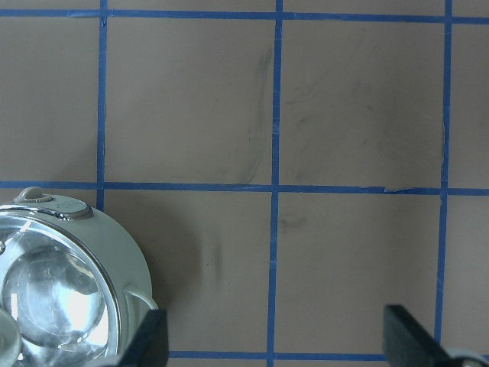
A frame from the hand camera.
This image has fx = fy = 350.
The TCP must translate sideways to align with the lid seen at (x=55, y=290), by 0.256 m left.
The forward offset of the lid seen at (x=55, y=290) from the gripper's fingertips along the gripper's axis is 0.281 m.
